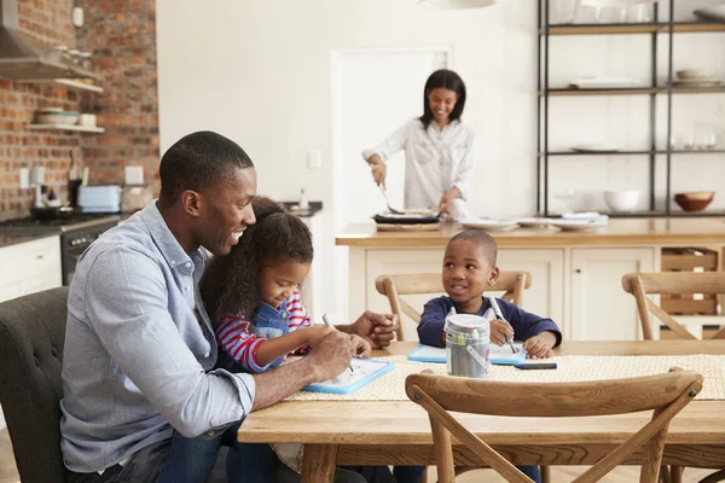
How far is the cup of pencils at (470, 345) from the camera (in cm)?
164.4
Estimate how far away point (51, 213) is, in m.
4.70
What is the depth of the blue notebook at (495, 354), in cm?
187.3
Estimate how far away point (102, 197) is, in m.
5.52
